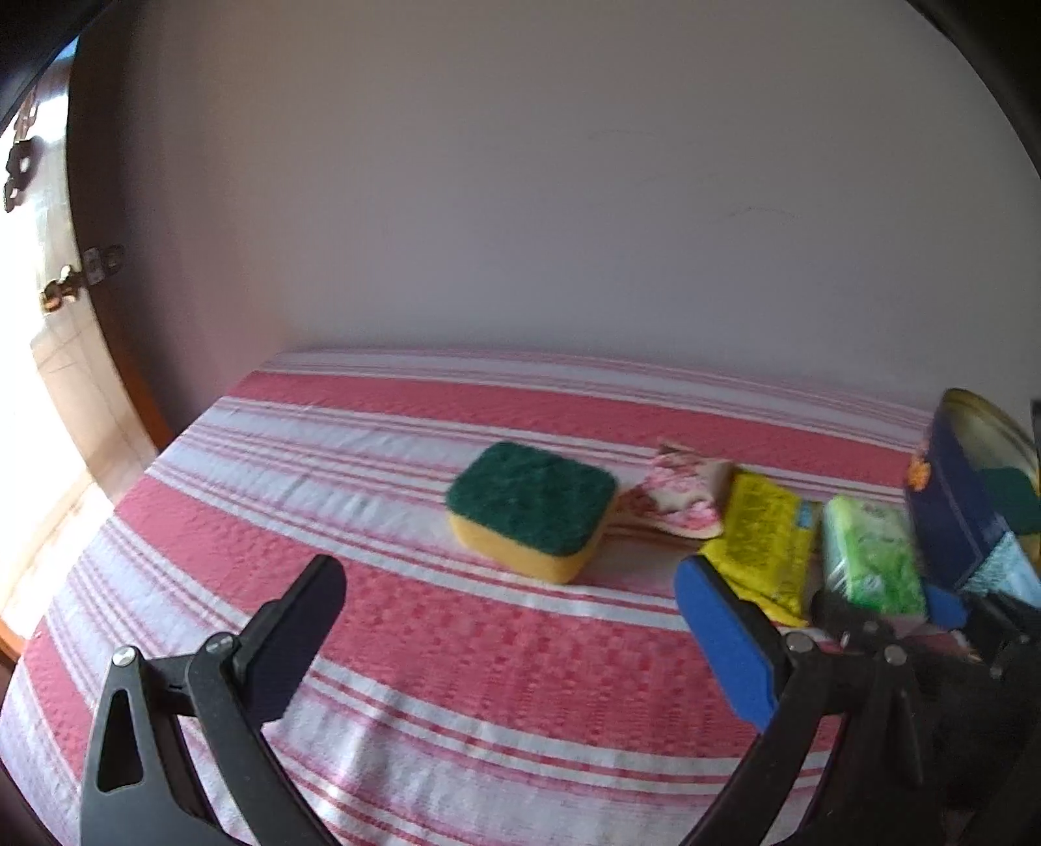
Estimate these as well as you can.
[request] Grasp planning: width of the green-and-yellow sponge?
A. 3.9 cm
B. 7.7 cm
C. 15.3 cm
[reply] B. 7.7 cm
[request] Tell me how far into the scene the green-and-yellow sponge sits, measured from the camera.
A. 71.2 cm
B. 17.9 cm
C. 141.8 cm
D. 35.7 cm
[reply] B. 17.9 cm
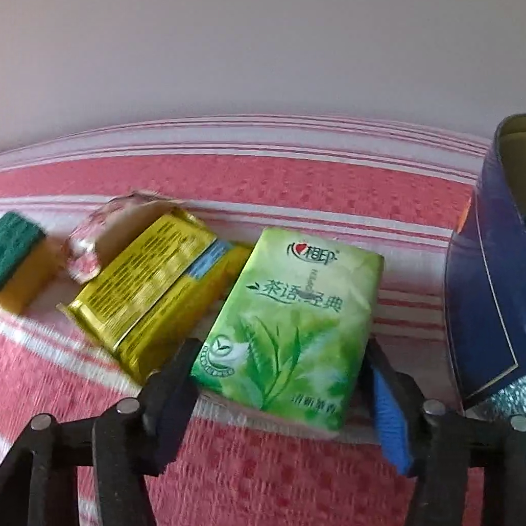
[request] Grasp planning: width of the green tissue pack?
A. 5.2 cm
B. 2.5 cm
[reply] A. 5.2 cm
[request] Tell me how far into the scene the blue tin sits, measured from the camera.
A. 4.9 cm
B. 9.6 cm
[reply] B. 9.6 cm
